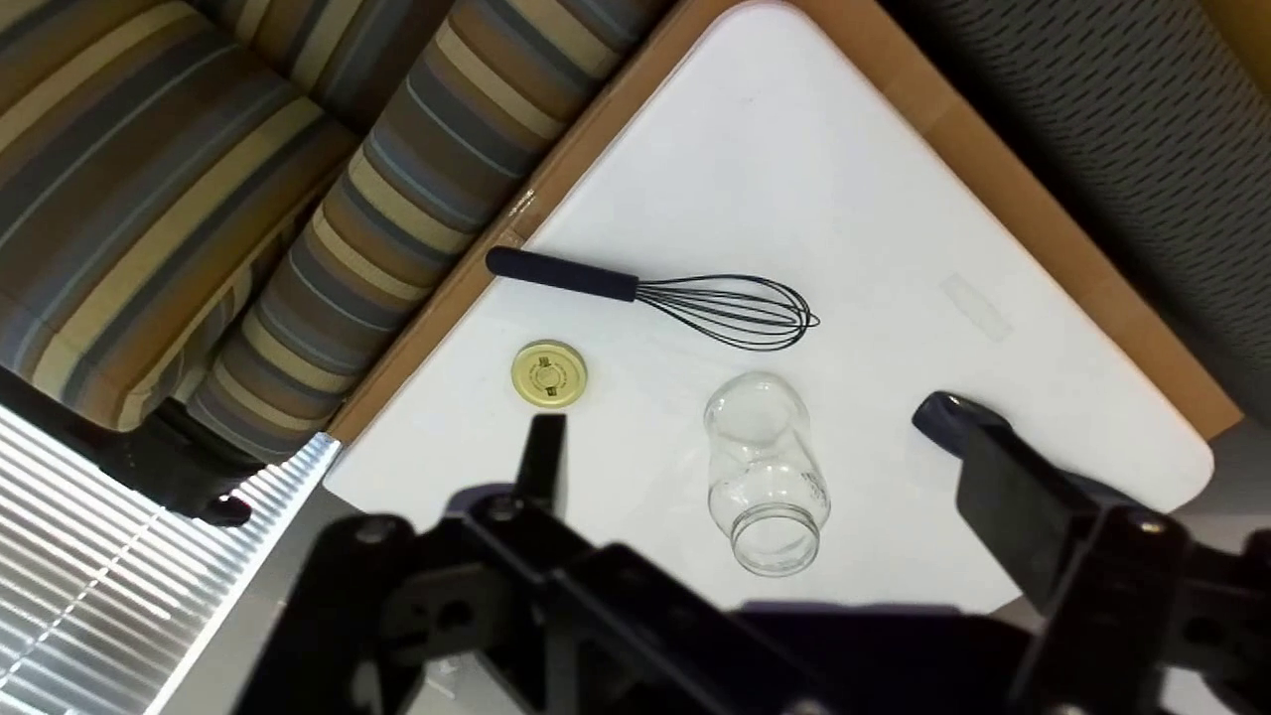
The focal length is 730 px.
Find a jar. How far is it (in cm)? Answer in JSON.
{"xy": [773, 488], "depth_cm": 50.6}
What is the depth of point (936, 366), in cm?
62.3
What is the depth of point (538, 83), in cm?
57.4
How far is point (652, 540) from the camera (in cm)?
74.6
